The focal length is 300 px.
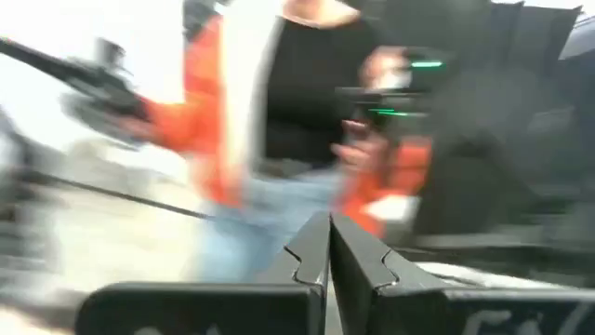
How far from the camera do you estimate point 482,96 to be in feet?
5.818

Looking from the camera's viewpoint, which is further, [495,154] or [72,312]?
[495,154]

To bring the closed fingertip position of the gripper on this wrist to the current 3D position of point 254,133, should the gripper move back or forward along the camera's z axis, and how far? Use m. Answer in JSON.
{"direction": "forward", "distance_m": 0.566}

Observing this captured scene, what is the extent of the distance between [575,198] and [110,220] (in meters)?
2.975

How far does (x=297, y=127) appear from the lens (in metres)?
0.668

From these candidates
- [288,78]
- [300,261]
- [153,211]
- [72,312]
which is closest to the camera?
[300,261]

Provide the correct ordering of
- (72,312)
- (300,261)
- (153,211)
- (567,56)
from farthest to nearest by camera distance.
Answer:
(153,211) → (567,56) → (72,312) → (300,261)

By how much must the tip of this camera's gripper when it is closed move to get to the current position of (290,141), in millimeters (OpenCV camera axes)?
(-31, -84, 564)

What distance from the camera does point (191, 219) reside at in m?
2.266

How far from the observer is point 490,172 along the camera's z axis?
5.932ft

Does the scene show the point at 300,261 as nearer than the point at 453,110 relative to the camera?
Yes

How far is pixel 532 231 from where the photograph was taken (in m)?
1.810

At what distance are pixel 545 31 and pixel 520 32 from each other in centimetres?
12.0

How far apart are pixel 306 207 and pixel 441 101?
57.67 inches

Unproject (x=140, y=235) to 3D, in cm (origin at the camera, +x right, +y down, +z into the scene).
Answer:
(-105.3, 42.9, 197.9)

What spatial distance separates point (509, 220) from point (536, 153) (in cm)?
42.8

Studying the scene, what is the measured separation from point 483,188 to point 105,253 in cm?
230.5

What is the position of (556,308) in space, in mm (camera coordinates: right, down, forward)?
(30, 16, 35)

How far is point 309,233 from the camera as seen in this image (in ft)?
0.271

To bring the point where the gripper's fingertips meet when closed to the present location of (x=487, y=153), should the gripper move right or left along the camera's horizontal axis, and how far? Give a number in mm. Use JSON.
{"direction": "right", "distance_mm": 1120}

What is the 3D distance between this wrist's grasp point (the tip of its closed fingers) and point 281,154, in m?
0.574

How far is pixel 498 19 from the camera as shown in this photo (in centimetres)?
168.3

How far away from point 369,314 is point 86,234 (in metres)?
2.340

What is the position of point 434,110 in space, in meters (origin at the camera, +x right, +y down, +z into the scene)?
(0.809, -0.365, 1.802)

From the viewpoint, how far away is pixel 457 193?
184.1 centimetres

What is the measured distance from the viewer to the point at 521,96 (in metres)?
1.733
